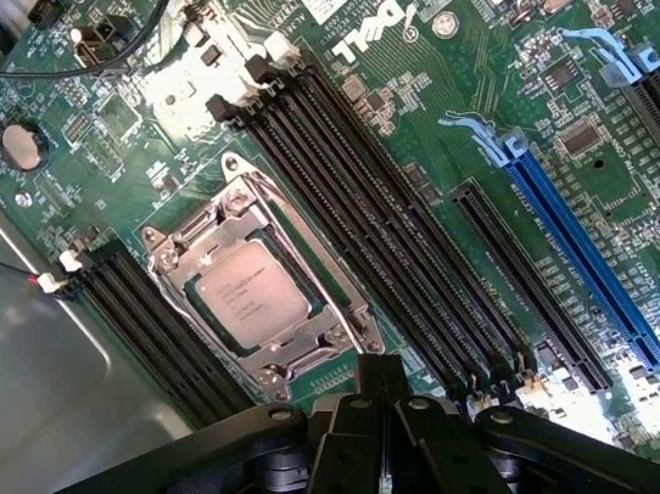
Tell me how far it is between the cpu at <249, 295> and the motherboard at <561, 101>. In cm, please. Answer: approximately 13.8 cm
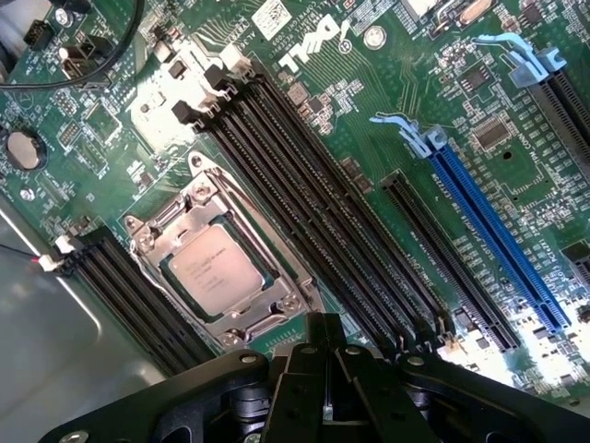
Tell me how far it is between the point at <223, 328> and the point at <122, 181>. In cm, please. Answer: approximately 9.5 cm
